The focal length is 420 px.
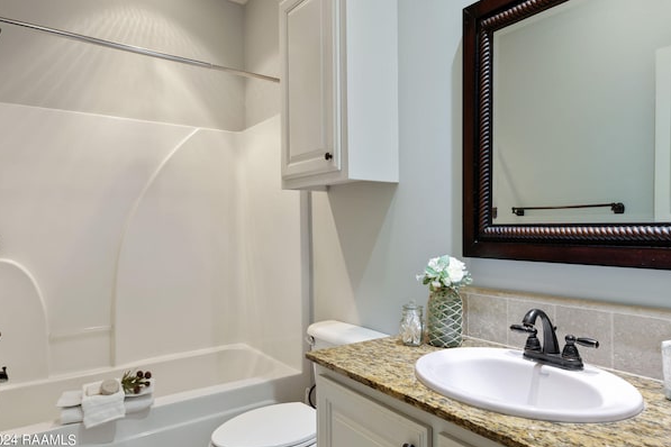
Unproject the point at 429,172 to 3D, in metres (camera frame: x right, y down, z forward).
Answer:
(0.36, -0.20, 1.62)

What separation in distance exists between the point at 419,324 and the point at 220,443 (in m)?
0.87

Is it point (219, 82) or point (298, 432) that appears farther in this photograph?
point (219, 82)

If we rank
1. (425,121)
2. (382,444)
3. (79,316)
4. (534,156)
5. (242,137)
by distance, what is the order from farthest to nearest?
(242,137)
(79,316)
(425,121)
(534,156)
(382,444)

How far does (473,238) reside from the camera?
1.44 metres

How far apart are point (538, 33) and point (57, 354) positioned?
2.84 metres

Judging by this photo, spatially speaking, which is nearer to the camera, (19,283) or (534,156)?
(534,156)

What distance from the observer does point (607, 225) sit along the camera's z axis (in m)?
1.12

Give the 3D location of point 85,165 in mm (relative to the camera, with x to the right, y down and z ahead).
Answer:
(-1509, -350, 2559)

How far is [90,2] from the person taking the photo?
2.62 meters

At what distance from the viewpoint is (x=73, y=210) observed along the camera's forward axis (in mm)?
2527

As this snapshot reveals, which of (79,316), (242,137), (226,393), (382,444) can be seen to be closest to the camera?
(382,444)

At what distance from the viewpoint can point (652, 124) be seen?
104 centimetres

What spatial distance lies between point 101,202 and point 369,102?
187 centimetres

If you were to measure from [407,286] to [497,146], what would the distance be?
656 mm

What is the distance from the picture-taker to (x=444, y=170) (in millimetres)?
1558

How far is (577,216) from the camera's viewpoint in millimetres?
1188

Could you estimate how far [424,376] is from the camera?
1.05 metres

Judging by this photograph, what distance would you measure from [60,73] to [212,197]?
3.79 ft

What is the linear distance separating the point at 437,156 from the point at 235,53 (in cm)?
220

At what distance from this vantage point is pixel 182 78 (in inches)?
116

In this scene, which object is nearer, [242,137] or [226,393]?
[226,393]

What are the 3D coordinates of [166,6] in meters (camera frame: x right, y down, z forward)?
(-1.15, -1.49, 2.89)
